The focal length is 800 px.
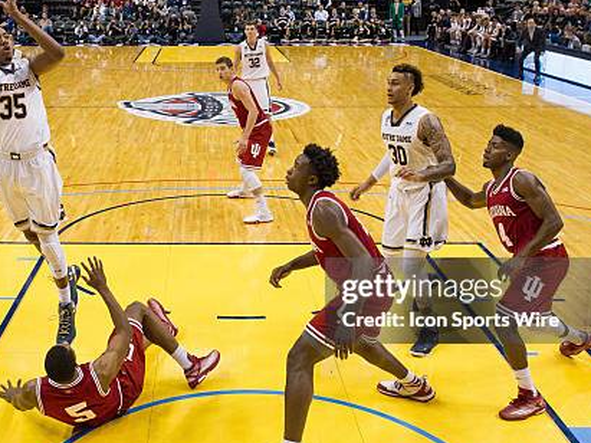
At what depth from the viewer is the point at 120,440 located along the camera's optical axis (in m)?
4.32

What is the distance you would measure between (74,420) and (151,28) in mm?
23038

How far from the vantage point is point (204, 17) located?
2491cm

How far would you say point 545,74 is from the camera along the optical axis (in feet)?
66.2

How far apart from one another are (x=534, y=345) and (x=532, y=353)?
0.35ft

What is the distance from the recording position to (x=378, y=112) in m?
14.3

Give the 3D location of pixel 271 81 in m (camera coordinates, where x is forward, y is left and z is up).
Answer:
(17.61, 0.54, 3.09)

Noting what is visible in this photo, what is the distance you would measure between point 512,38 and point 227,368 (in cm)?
1897

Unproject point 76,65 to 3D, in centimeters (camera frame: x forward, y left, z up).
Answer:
(2032, 563, 402)

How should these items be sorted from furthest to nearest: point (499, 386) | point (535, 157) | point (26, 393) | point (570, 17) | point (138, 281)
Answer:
point (570, 17) → point (535, 157) → point (138, 281) → point (499, 386) → point (26, 393)

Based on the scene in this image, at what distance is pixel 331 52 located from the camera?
23818 millimetres

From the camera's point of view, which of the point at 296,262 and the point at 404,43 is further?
the point at 404,43

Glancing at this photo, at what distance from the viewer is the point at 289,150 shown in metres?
11.3

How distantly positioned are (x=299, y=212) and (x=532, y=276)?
4.13 meters

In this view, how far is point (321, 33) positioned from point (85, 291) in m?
21.4

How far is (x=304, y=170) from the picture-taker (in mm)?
4053

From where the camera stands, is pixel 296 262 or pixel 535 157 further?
pixel 535 157

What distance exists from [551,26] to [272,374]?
19.4m

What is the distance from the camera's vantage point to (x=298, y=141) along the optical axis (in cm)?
1189

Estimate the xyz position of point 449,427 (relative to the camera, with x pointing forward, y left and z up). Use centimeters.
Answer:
(458, -86, -115)

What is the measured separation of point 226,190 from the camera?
30.5 feet

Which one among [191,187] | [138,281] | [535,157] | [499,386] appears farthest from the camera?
[535,157]

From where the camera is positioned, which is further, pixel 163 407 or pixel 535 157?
pixel 535 157
